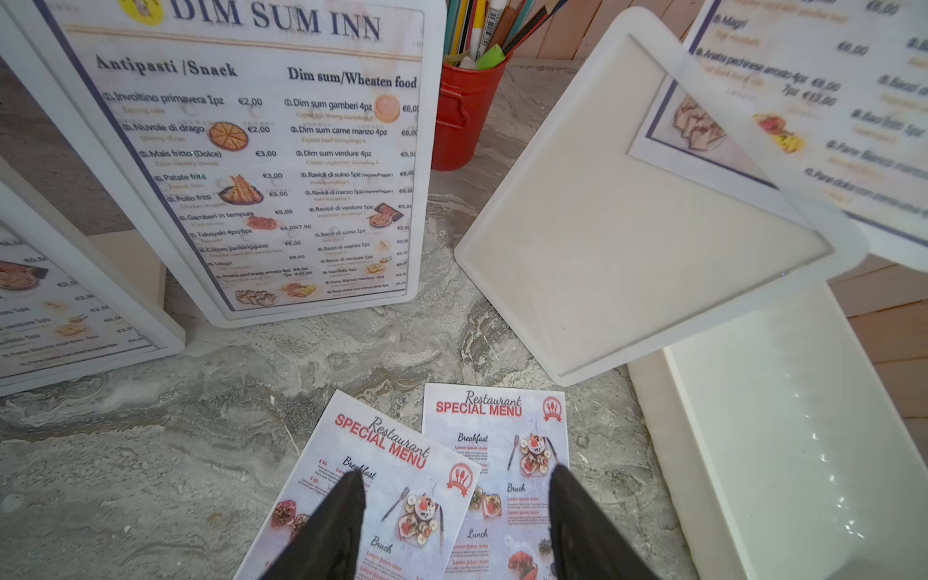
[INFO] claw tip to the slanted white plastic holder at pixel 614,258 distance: 18.1 cm
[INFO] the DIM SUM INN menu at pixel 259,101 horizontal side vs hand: left
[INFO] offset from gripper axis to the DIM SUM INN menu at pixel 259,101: left by 9.0 cm, then up by 9.6 cm
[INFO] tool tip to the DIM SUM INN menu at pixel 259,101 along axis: 10.9 cm
